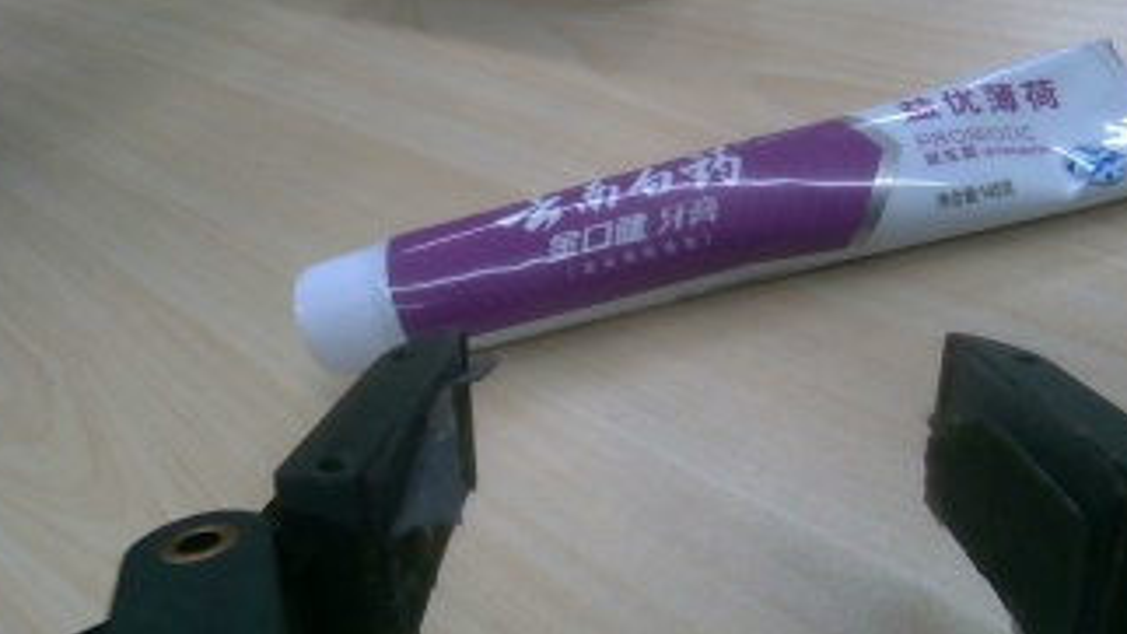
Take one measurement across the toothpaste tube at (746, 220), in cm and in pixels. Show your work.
Actual size ≈ 2.9 cm
Edge pixels: (729, 144), (759, 274)
Size in pixels = √((759 − 729)² + (274 − 144)²) = 133 px
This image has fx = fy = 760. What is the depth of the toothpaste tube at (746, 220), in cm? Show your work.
Depth = focal length × actual size ÷ size in pixels = 760 × 2.9 ÷ 133 = 16.6 cm
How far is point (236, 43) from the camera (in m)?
0.321
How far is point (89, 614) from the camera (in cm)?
16.9
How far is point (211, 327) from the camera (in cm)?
21.7
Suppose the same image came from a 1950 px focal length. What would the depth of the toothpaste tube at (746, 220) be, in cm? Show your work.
Depth = focal length × actual size ÷ size in pixels = 1950 × 2.9 ÷ 133 = 42.5 cm
